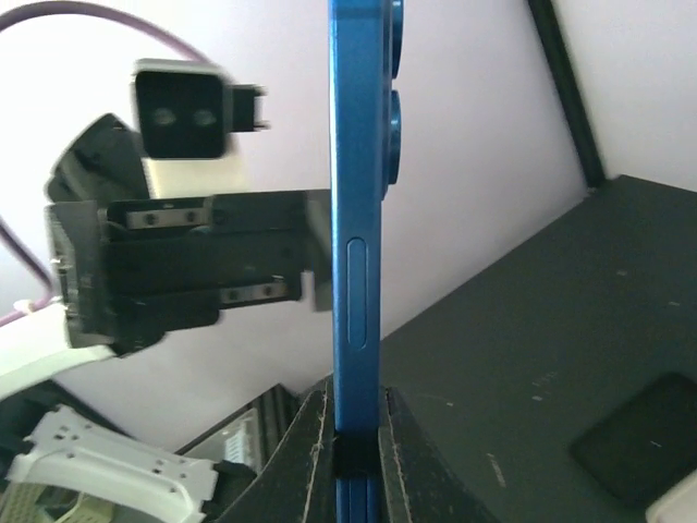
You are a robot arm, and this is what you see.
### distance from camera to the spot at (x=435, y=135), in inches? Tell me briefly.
Estimated at 27.8 in.

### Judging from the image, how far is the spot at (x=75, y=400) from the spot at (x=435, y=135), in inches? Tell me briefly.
Estimated: 31.4 in.

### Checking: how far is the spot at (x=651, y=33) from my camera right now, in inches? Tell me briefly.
It's about 21.2 in away.

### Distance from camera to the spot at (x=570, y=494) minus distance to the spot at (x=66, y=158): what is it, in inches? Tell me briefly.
The spot at (x=570, y=494) is 6.7 in farther back.

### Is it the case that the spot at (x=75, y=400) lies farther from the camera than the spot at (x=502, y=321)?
yes

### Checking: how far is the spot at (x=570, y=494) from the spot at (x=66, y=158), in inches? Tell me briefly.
Somewhere around 20.6 in.

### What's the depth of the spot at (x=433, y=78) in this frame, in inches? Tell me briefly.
Its depth is about 26.6 in.

